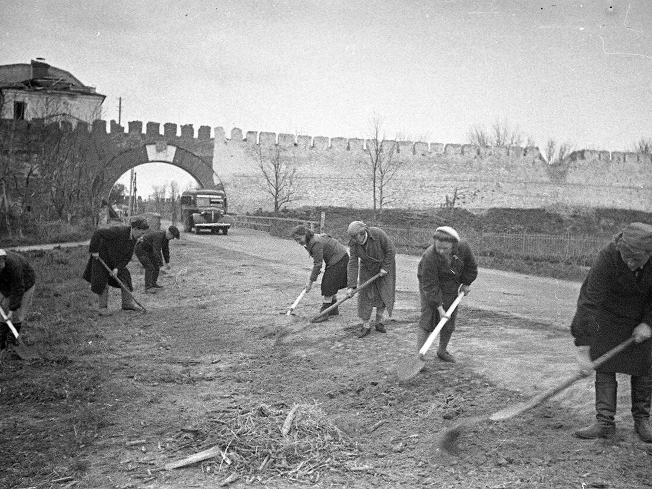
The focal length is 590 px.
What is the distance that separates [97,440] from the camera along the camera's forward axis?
5.02 m

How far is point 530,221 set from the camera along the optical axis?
1249 inches

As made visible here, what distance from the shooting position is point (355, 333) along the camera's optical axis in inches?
307

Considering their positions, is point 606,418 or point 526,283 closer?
point 606,418

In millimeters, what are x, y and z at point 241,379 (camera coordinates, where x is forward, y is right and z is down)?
(6687, -965, 1538)

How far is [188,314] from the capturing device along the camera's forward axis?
33.4 feet

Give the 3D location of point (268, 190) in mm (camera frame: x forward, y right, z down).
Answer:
(35042, -3441, -3216)

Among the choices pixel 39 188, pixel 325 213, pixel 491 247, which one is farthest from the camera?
pixel 325 213

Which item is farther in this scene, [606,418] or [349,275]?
[349,275]

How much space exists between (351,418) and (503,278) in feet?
31.1

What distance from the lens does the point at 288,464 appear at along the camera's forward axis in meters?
4.50

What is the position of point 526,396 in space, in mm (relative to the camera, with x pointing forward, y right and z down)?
(5101, 1754, 1324)

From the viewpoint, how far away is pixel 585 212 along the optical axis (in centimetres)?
3073

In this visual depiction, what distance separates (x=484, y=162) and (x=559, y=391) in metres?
33.4

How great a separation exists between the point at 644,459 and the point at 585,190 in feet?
111

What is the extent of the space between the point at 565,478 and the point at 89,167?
101ft

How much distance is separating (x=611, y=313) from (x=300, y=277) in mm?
9533

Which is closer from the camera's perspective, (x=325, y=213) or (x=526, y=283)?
(x=526, y=283)

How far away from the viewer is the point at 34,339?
328 inches

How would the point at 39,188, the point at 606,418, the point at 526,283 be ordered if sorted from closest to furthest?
the point at 606,418 < the point at 526,283 < the point at 39,188

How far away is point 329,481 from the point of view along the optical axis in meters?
4.25

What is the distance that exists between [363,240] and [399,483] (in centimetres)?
386

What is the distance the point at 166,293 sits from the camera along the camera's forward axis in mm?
12211
